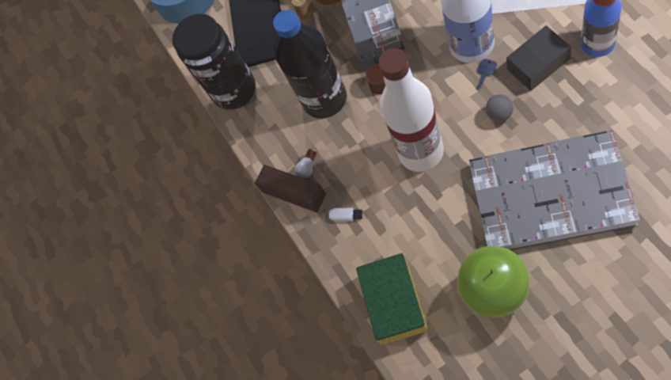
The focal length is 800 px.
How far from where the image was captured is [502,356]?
93.3 centimetres

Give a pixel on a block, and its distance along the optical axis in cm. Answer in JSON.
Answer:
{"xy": [290, 188], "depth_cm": 103.4}

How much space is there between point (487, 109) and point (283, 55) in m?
0.268

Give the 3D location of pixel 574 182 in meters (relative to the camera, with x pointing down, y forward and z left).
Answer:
(-0.009, 0.971, -0.290)

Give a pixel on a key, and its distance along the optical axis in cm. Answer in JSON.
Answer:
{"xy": [486, 70], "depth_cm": 107.0}

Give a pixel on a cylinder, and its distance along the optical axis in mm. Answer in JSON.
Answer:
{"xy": [303, 10], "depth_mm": 1141}

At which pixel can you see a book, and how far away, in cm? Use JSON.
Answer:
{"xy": [553, 191], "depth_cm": 97.2}

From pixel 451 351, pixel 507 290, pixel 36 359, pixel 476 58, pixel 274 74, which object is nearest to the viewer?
pixel 507 290

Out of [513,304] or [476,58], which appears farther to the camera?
[476,58]

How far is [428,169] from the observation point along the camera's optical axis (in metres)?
1.037

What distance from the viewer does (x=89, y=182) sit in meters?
2.165

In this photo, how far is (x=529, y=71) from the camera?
1.022m

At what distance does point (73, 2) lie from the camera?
2.414 meters

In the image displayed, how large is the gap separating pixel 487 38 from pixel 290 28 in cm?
27.2

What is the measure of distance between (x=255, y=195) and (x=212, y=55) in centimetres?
103.6

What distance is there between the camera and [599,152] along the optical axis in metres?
0.978

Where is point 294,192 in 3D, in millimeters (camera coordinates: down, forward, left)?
(4, 1030, 52)

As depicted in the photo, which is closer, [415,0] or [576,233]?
[576,233]

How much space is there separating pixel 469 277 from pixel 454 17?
1.062 feet

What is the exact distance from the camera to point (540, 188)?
0.978 meters

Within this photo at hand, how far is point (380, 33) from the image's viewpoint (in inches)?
41.09
